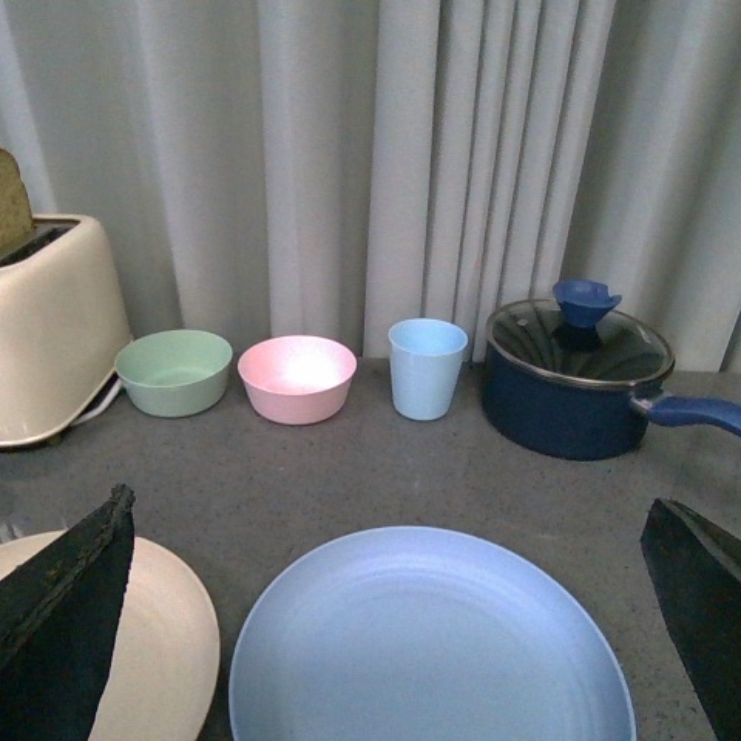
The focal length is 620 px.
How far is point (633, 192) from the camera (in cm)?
59.9
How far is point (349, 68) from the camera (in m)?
0.562
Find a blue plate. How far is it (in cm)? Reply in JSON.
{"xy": [426, 649], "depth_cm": 37.7}
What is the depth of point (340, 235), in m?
0.641
